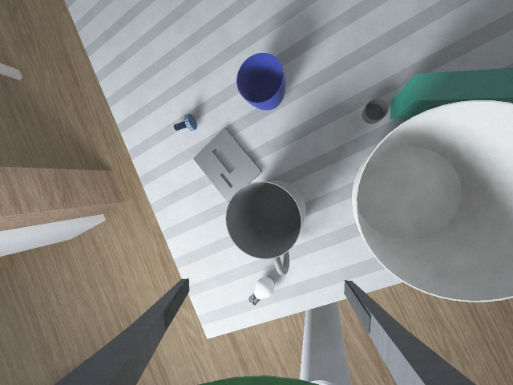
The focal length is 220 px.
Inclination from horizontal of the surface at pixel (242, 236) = 90°
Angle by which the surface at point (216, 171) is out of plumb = 90°
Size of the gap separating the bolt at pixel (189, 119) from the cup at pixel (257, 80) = 10.8 cm
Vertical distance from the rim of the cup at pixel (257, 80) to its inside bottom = 5.8 cm
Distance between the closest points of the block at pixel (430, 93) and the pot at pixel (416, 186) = 2.2 cm
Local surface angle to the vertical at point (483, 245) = 9°
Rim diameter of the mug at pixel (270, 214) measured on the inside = 9.5 cm
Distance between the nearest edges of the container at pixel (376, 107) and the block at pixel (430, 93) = 0.8 cm
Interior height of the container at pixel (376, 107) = 1.6 cm
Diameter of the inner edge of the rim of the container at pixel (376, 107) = 2.8 cm
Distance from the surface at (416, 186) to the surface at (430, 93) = 13.4 cm
